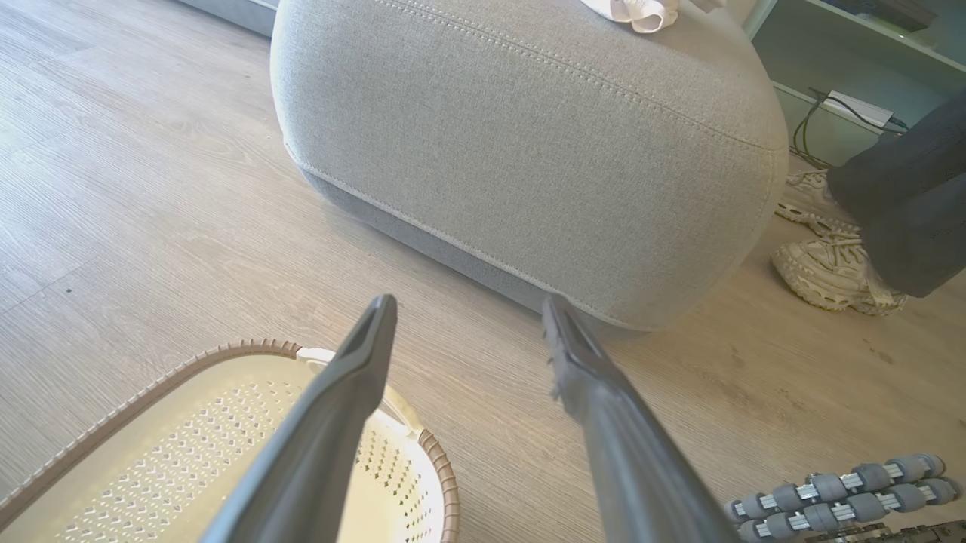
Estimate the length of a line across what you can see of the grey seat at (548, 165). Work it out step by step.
Real size ≈ 54.4 cm
Opposite edges: (298, 165), (786, 165)
Size in the image = 786 − 298 = 488 px
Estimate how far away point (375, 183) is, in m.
0.45
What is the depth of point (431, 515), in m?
0.26
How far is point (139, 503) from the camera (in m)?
0.26
